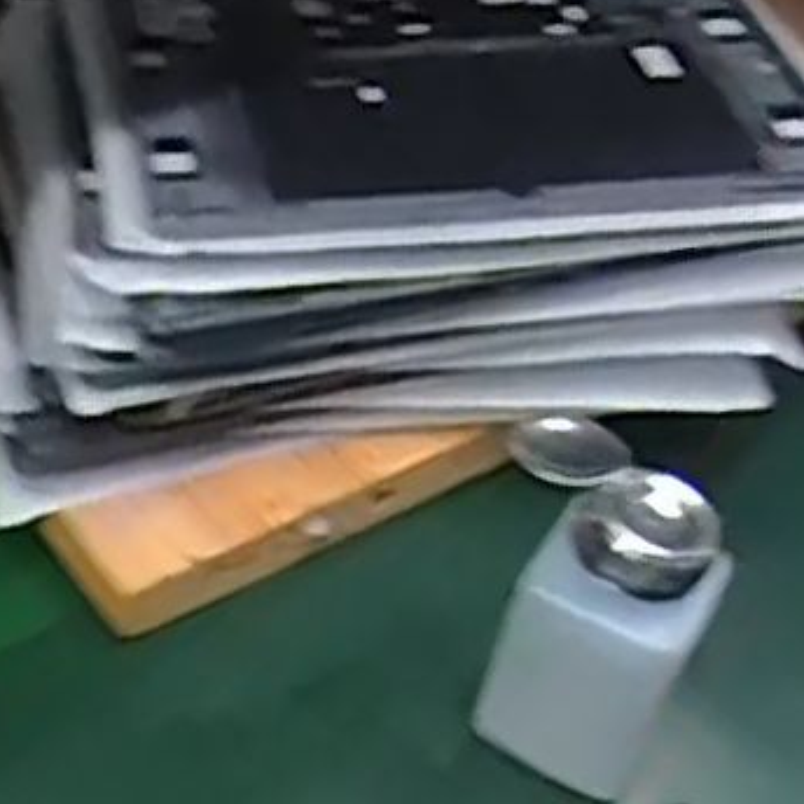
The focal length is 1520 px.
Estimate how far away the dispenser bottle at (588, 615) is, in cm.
46.4
